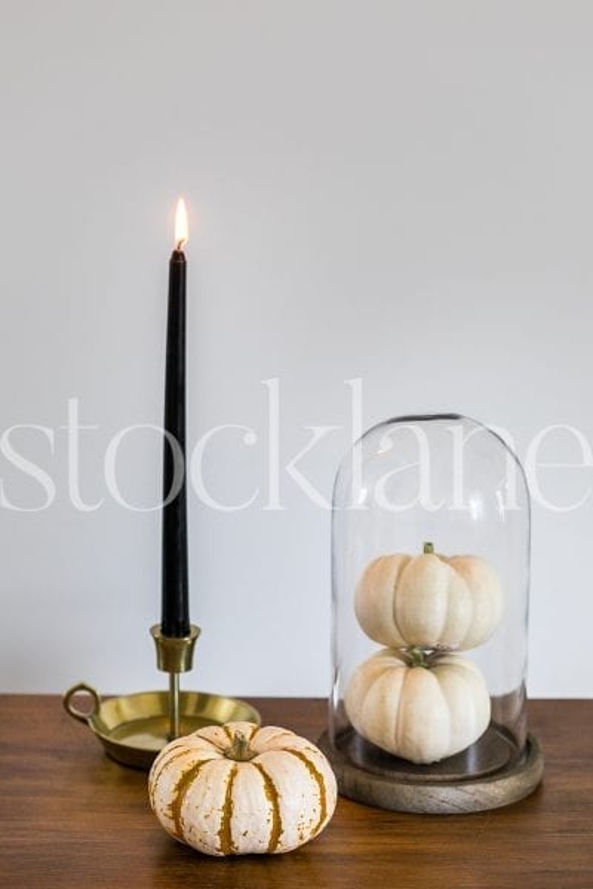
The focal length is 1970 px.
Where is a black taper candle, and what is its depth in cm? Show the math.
Pixel: (175, 460)
Edge pixels: (175, 634), (181, 240)
Apparent span = sqrt((181 - 175)^2 + (634 - 240)^2) = 394 px
Physical span ≈ 23.5 cm
Distance from the camera = focal length * physical span / apparent span = 1970 * 23.5 / 394 = 117.5 cm
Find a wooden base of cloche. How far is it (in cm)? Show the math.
Pixel: (433, 780)
Edge pixels: (335, 774), (540, 780)
Apparent span = sqrt((540 - 335)^2 + (780 - 774)^2) = 205 px
Physical span ≈ 11.8 cm
Distance from the camera = focal length * physical span / apparent span = 1970 * 11.8 / 205 = 113.4 cm
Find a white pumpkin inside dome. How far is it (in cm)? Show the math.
Pixel: (429, 600)
Edge pixels: (355, 599), (501, 602)
Apparent span = sqrt((501 - 355)^2 + (602 - 599)^2) = 146 px
Physical span ≈ 8.6 cm
Distance from the camera = focal length * physical span / apparent span = 1970 * 8.6 / 146 = 116.0 cm
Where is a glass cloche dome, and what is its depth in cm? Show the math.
Pixel: (432, 618)
Edge pixels: (429, 417), (432, 811)
Apparent span = sqrt((432 - 429)^2 + (811 - 417)^2) = 394 px
Physical span ≈ 23.5 cm
Distance from the camera = focal length * physical span / apparent span = 1970 * 23.5 / 394 = 117.5 cm
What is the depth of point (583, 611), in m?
1.591
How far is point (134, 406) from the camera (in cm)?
154.9
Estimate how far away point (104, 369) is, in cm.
154.5
